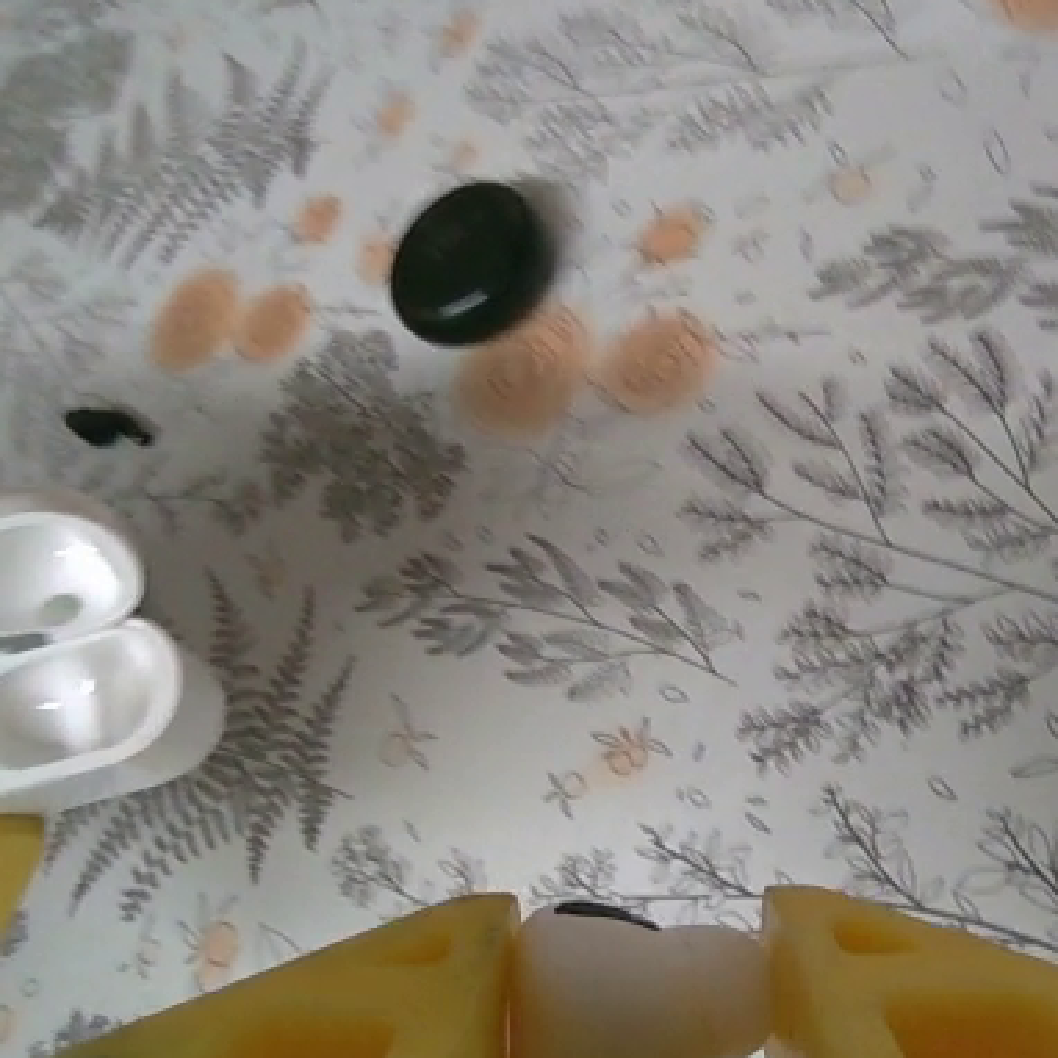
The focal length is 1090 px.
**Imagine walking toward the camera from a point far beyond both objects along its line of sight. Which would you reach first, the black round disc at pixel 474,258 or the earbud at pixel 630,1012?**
the black round disc

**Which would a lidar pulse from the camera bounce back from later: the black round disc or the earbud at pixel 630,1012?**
the black round disc

